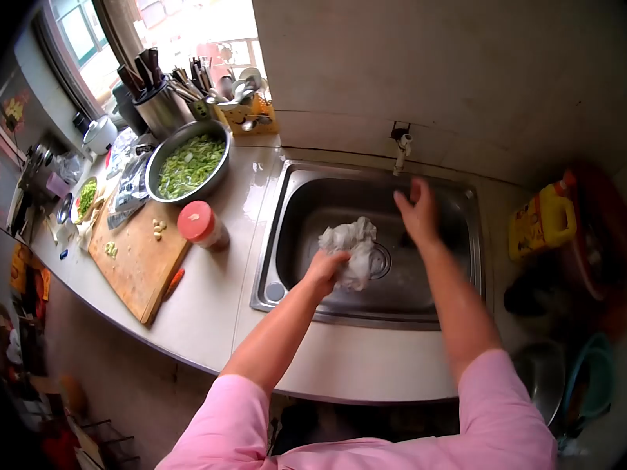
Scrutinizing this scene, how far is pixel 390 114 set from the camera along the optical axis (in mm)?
462

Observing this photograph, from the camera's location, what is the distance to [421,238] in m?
0.34

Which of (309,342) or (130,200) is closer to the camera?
(309,342)

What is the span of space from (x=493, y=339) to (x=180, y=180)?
2.437ft

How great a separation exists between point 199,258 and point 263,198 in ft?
0.71

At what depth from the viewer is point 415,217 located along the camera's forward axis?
1.197 feet

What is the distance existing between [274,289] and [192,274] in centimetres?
20.7

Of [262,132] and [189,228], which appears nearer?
[189,228]

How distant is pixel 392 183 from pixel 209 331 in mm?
613

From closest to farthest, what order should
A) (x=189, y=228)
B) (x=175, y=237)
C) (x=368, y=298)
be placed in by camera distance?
(x=189, y=228) < (x=175, y=237) < (x=368, y=298)

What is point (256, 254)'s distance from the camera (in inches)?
20.71

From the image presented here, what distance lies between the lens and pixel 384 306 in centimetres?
61.2

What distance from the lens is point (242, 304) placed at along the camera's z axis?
19.32 inches

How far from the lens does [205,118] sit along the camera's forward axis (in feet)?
1.91

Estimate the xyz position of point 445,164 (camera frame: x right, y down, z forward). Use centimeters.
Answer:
(35.9, -19.3, 56.8)

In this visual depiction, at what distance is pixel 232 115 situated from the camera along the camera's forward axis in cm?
58.1

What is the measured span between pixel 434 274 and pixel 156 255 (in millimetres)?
617

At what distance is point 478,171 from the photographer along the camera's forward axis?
0.56 m

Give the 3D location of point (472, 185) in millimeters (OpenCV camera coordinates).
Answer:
(452, -139, 568)

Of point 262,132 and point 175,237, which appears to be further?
point 262,132

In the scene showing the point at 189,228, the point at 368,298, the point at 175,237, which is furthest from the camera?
the point at 368,298

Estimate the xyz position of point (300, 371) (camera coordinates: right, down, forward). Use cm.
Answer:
(-3.2, 28.3, 44.2)

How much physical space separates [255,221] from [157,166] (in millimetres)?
358
